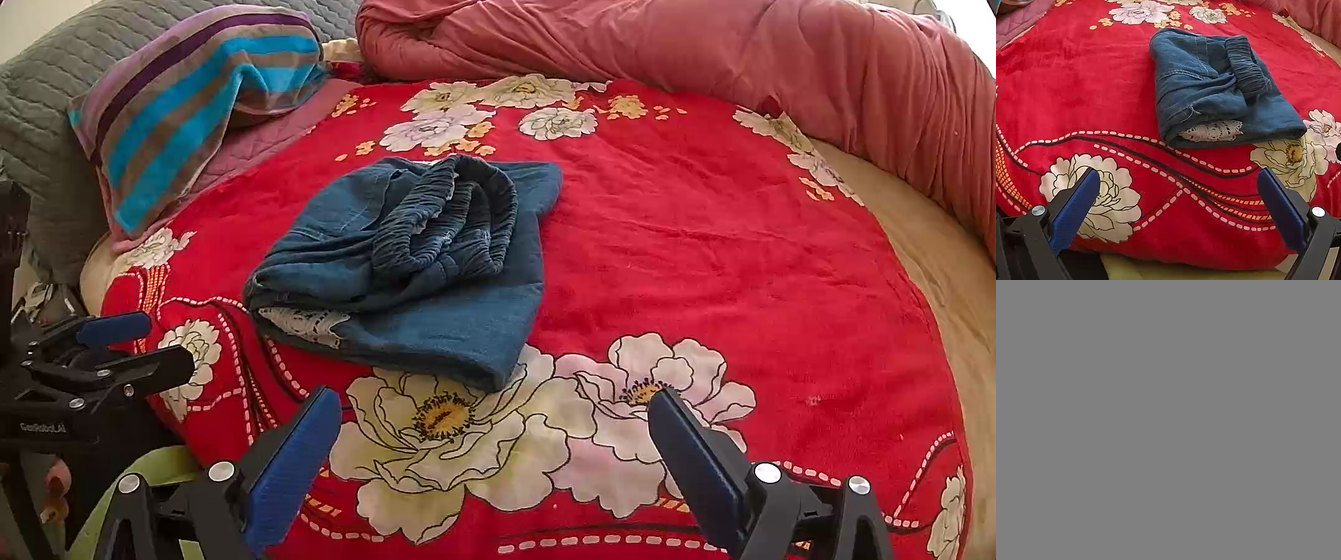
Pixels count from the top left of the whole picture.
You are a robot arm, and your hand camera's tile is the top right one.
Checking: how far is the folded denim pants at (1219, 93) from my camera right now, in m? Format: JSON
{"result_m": 0.186}
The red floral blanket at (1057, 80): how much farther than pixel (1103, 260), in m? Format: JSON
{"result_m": 0.089}
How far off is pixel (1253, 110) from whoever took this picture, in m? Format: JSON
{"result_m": 0.215}
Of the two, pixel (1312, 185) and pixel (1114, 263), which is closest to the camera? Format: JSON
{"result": "pixel (1114, 263)"}
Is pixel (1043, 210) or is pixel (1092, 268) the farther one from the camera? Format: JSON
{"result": "pixel (1092, 268)"}
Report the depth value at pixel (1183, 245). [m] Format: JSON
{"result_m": 0.156}
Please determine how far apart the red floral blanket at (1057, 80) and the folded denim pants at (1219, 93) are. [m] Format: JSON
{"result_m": 0.226}
